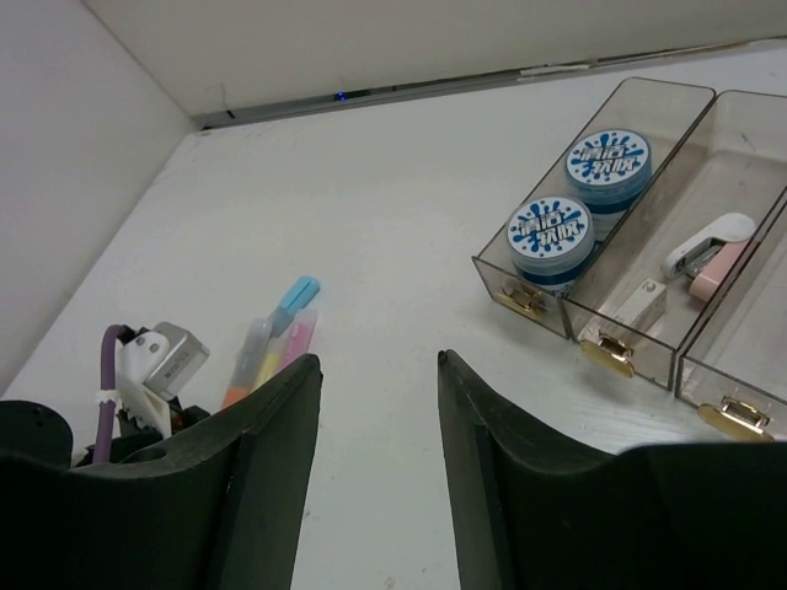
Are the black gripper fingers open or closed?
Open
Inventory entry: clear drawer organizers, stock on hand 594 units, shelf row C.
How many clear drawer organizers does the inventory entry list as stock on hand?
The entry lists 594 units on hand.
Is the bin at 670,92 on the gripper's right or left side?
Right.
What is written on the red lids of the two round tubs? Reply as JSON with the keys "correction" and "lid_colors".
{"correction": "The lids are not red; they are white with a blue splash design and stylized lettering.", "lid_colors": ["white", "blue"]}
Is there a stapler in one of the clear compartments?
Yes, a pink and white stapler is lying in one of the clear compartments.
would 14cm of forward travel leave the gripper short of the bin at 670,92
Write 1 for yes and 0 for no.
1
